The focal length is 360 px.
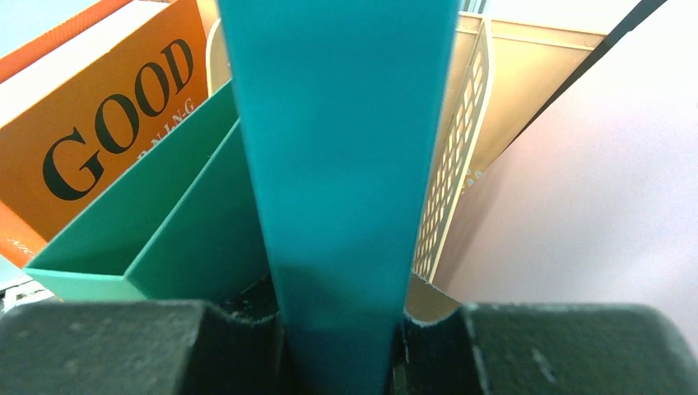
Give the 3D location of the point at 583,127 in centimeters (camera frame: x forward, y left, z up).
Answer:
(20.2, -13.5, 4.1)

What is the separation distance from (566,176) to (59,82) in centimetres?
26.2

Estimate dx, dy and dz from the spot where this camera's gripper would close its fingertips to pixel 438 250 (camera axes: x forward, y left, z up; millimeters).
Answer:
(98, -65, -19)

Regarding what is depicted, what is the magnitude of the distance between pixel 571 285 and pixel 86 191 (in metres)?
0.25

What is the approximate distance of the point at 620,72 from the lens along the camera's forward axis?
191 millimetres

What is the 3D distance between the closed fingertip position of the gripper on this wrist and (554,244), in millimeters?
123

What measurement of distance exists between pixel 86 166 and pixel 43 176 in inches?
0.81

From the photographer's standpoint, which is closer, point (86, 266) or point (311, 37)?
point (311, 37)

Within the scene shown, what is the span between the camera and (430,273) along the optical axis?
256 millimetres

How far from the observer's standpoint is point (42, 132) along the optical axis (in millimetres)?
156

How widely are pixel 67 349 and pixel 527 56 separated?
0.938 feet

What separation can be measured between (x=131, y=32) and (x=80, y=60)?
3.2 centimetres

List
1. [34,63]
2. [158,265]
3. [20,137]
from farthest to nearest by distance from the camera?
[34,63]
[20,137]
[158,265]

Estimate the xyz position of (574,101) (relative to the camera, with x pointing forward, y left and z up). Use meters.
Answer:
(0.217, -0.139, 0.060)

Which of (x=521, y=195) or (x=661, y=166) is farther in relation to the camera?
(x=521, y=195)

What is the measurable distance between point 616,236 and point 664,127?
2.07 inches

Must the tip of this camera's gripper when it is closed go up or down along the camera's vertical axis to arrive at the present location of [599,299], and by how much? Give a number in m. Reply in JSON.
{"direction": "down", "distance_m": 0.028}

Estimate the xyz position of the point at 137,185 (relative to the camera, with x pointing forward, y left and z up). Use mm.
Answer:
(119, 71, 4)

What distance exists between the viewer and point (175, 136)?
13.2 centimetres

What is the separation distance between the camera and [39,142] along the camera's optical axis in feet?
0.51

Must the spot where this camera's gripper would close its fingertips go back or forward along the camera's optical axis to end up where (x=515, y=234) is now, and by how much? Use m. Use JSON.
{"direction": "forward", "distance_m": 0.078}

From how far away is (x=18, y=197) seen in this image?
0.15m

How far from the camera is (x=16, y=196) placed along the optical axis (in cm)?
15.3

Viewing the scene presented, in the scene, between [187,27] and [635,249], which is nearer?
[635,249]

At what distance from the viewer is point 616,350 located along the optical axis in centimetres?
3.2

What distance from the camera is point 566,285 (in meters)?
0.18

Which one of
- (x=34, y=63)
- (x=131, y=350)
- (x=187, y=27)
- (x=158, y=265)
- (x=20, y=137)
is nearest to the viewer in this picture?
(x=131, y=350)
